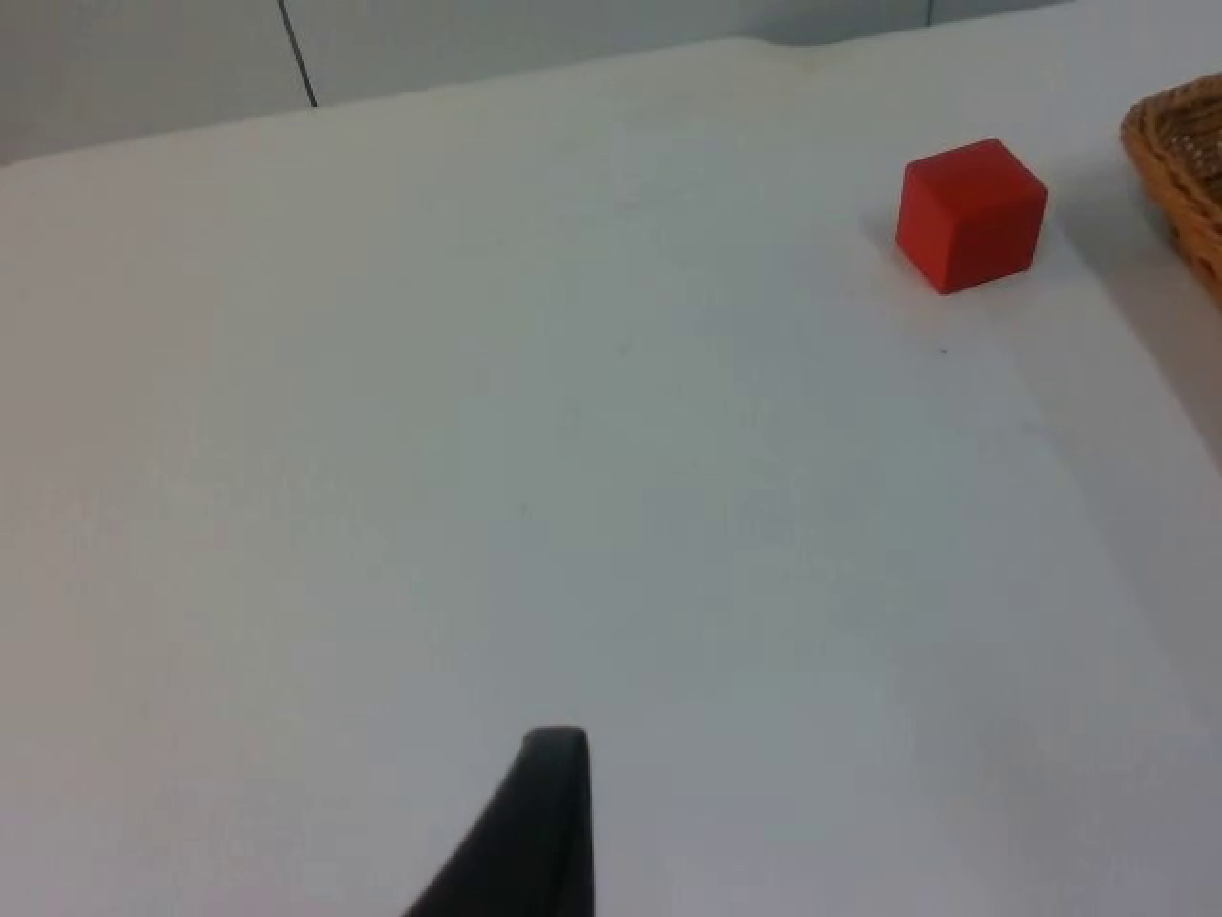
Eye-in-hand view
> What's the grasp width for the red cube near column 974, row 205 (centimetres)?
7.2 centimetres
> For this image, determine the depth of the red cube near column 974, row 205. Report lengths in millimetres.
546 millimetres
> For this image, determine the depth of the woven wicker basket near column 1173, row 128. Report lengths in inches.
22.2 inches
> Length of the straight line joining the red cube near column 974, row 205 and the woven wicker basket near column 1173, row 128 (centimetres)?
11.0 centimetres
